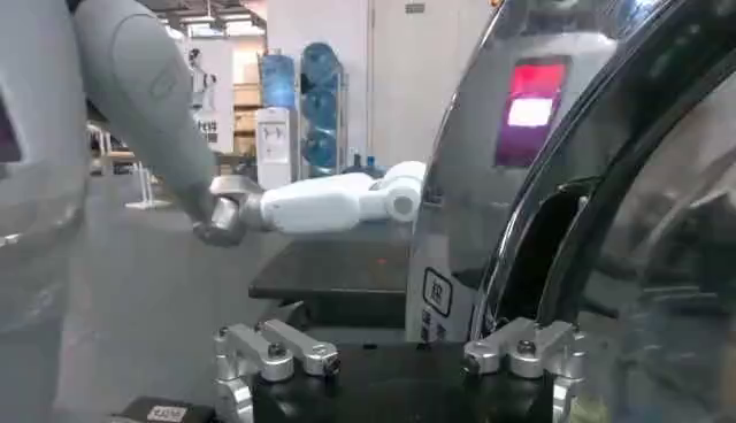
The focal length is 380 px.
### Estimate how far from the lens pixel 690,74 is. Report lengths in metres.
Depth: 0.141 m.

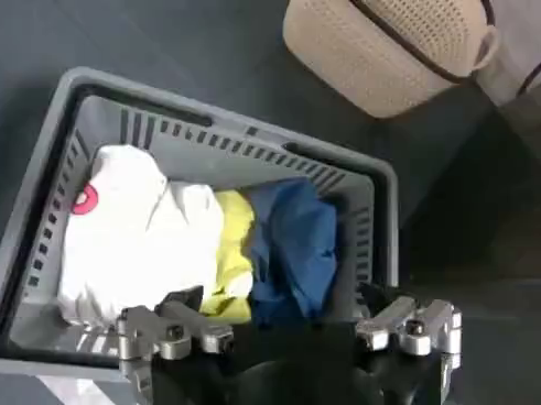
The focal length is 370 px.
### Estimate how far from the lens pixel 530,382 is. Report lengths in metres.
Depth: 0.450 m.

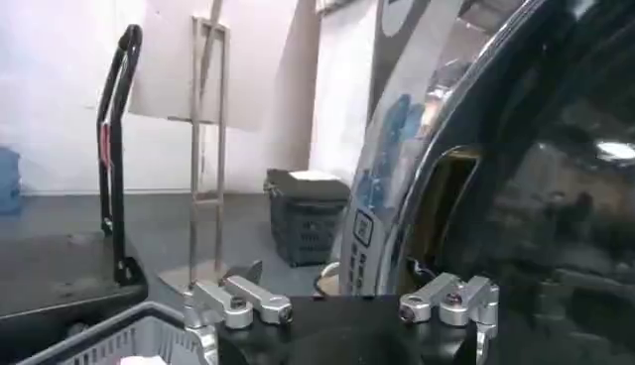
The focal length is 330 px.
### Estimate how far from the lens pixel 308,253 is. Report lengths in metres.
Depth: 1.763 m.

